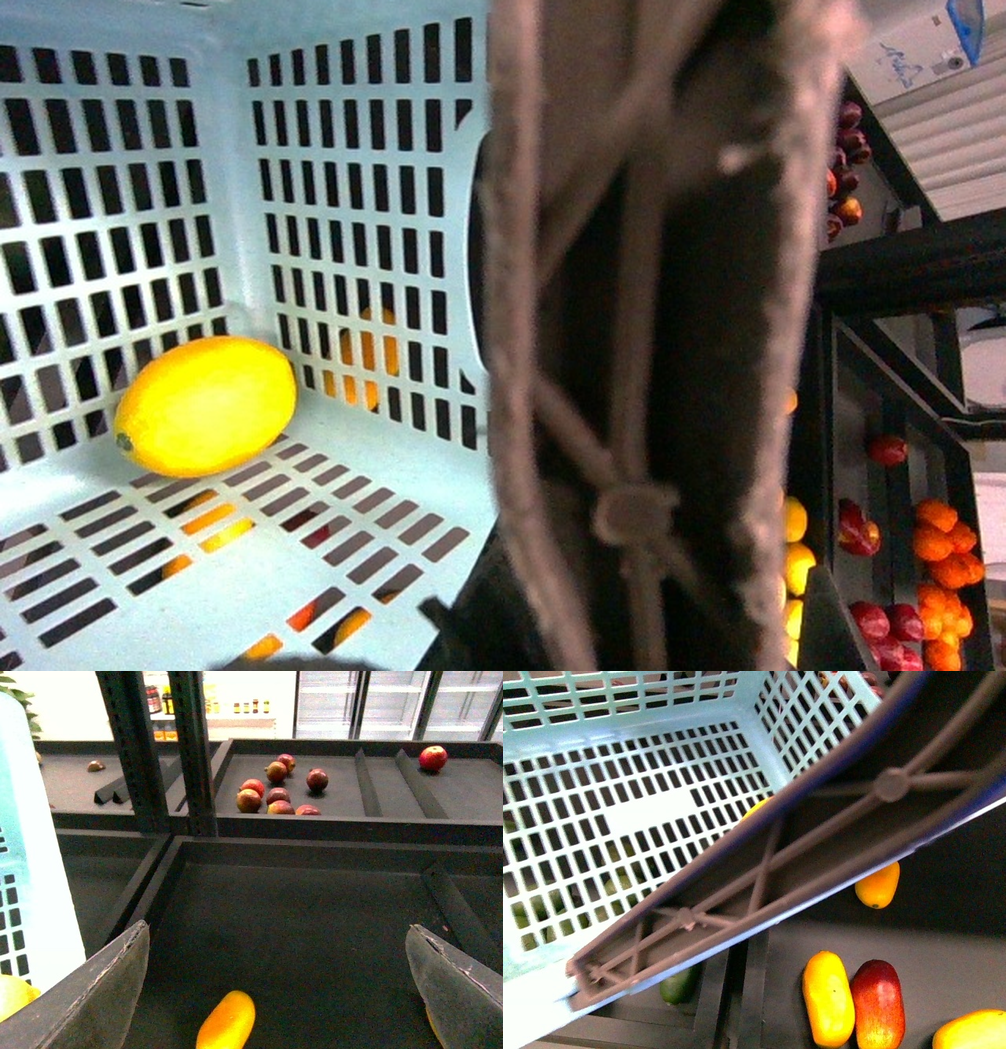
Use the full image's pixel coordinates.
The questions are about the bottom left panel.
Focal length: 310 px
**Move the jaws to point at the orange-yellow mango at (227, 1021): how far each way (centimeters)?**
4.3 cm to the left / 34.7 cm down

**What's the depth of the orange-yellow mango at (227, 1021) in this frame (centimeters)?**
44.4 cm

